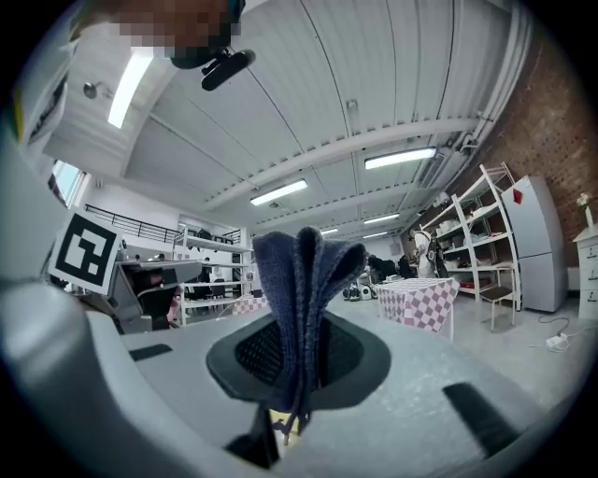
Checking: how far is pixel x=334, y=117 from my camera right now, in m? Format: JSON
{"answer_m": 1.50}
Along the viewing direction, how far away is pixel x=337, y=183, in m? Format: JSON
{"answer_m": 2.98}
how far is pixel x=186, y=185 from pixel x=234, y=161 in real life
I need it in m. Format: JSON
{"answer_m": 1.25}
